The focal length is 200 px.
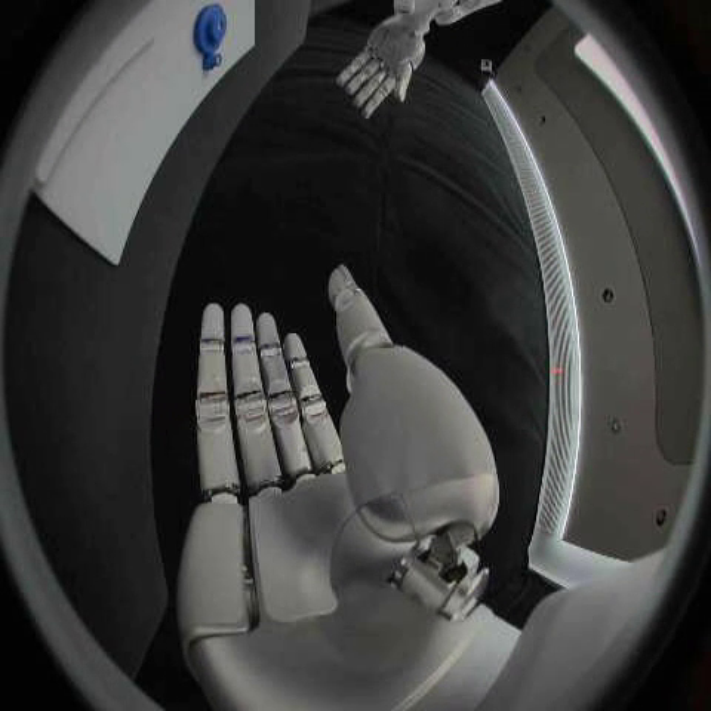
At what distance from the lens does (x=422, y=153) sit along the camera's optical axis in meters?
0.849

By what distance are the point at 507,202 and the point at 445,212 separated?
0.740 m

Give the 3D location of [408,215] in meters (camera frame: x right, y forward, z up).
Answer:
(0.256, 0.767, 0.485)

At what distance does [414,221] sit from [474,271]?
0.359m

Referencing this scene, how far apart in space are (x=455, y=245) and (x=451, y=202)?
22.8cm

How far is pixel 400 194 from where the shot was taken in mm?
773

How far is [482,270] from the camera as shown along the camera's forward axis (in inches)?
32.79

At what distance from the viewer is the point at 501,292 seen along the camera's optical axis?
849 mm

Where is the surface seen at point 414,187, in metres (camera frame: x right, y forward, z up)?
(0.310, 0.798, 0.640)

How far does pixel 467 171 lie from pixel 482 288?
690mm

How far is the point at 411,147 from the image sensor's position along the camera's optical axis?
0.836 metres

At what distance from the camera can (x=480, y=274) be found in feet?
2.710

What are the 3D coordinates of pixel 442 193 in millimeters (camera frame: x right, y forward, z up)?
(480, 837, 667)

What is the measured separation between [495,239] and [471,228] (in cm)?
20.3

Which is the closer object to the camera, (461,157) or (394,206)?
(394,206)

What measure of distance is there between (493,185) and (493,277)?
681mm

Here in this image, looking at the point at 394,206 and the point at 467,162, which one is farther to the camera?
the point at 467,162

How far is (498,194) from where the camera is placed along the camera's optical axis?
0.975 meters

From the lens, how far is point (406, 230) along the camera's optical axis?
73.6 centimetres

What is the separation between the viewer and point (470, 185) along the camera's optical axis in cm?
90.7

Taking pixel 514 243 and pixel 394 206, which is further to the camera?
pixel 514 243
